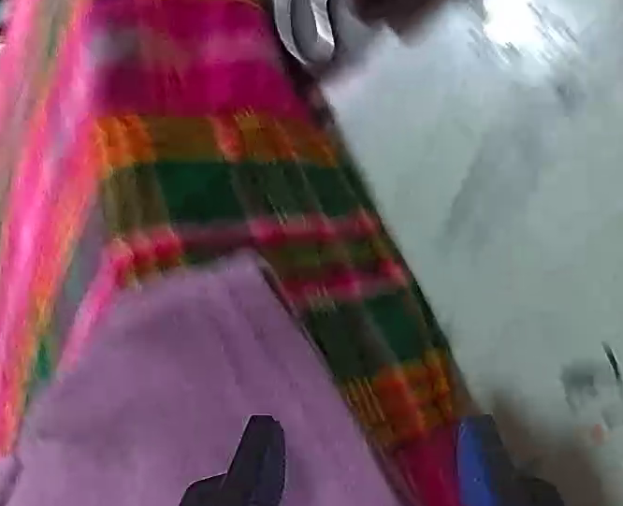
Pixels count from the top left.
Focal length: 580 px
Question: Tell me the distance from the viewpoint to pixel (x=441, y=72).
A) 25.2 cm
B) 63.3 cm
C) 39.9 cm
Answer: A

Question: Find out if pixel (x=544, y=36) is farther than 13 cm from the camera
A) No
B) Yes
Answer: B

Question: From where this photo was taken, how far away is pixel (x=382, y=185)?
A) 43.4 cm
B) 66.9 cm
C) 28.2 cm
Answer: C

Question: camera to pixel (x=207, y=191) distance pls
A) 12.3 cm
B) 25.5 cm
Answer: B

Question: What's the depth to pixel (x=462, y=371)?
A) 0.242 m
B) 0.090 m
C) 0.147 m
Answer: A

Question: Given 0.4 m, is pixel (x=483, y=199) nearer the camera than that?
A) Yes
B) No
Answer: A

